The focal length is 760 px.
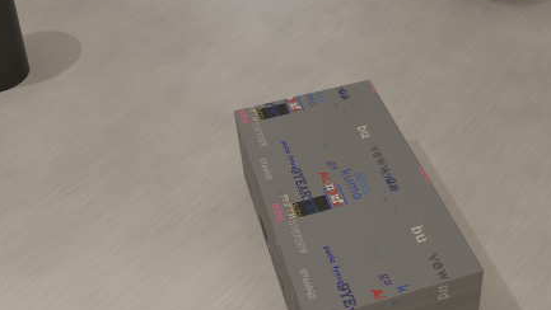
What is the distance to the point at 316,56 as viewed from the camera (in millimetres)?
655

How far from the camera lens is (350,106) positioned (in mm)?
501

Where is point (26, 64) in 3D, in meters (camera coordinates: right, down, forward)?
(-0.214, -0.079, 0.667)

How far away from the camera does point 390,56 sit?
0.646 meters

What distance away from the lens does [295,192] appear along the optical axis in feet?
1.467

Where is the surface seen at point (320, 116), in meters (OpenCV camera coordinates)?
(0.030, -0.026, 0.496)

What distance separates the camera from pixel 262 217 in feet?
1.588

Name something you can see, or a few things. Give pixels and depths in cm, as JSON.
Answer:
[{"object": "box", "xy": [355, 234], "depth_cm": 41.9}]

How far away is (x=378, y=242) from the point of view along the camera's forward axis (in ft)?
1.357

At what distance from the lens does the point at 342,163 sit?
461mm

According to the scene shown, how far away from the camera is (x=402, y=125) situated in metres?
0.578
